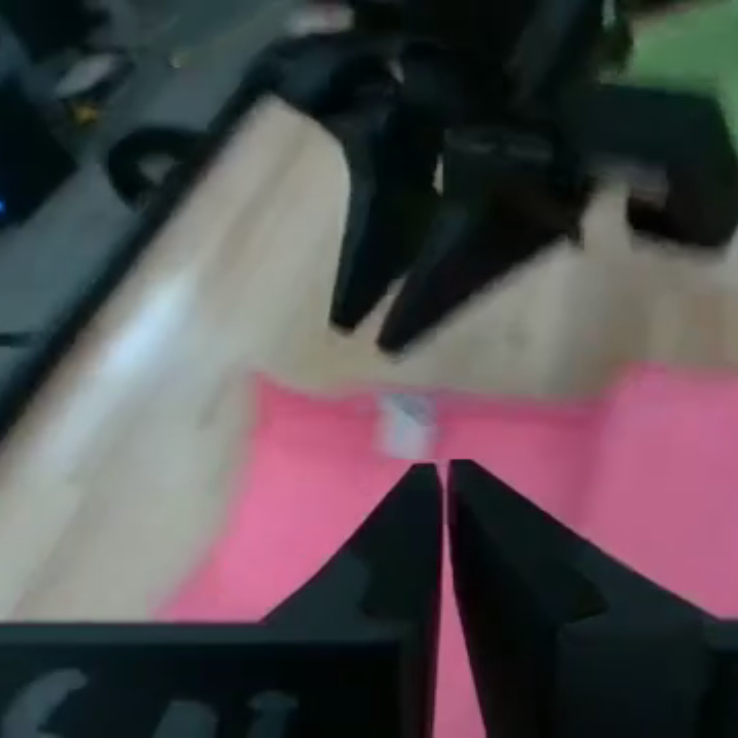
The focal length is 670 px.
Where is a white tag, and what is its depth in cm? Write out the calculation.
Location: (406, 423)
Endpoints: (380, 427), (435, 427)
Size in the image = 435 − 380 = 55 px
Real size ≈ 2.5 cm
Distance from the camera = focal length × real size ÷ size in the image = 670 × 2.5 ÷ 55 = 30.5 cm
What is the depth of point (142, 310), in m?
0.436
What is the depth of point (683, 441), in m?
0.233
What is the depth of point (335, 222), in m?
0.419
